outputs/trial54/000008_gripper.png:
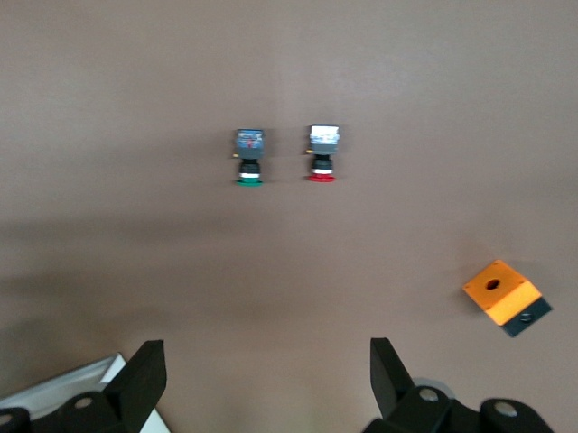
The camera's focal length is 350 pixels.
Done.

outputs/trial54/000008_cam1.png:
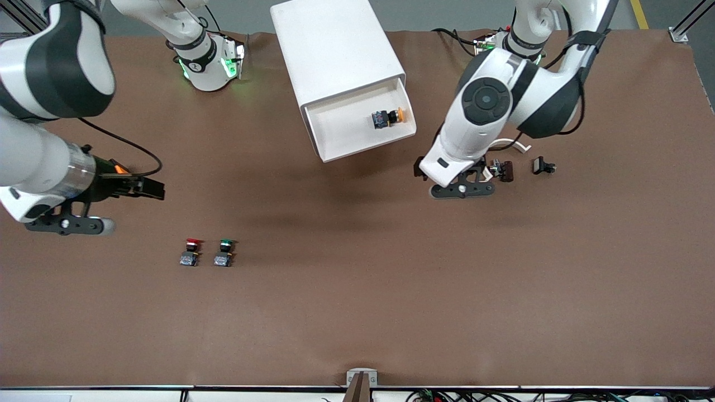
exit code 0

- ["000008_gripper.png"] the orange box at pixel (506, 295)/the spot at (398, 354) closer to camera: The orange box at pixel (506, 295)
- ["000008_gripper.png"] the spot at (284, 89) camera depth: 48 centimetres
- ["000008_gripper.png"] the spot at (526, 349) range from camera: 61 centimetres
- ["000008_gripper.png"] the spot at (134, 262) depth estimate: 55 centimetres
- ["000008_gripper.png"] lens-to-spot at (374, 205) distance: 53 centimetres
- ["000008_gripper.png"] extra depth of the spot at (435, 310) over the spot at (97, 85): 11 centimetres
